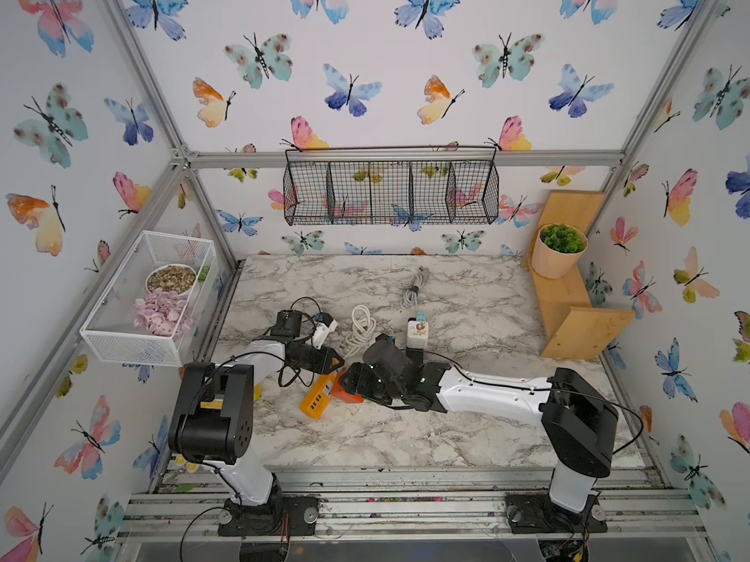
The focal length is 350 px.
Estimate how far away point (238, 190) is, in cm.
104.7
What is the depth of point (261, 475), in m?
0.633
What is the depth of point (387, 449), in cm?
84.6
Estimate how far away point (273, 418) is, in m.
0.892
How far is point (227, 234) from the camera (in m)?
1.171
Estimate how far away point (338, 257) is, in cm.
125.5
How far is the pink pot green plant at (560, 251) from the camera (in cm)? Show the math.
True size ≈ 16.6 cm
Endpoints: (560, 223), (560, 279)
Size in pixels = 279 - 223 = 56 px
Depth = focal length · true size / size in pixels = 350 · 16.6 / 56 = 103.8 cm
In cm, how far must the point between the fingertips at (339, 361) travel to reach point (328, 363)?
8.2
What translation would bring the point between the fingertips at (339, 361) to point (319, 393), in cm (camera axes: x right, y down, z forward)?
-3.9, 6.4, -7.6
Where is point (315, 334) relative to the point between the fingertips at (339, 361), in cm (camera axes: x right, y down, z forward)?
-4.8, -8.2, -8.4
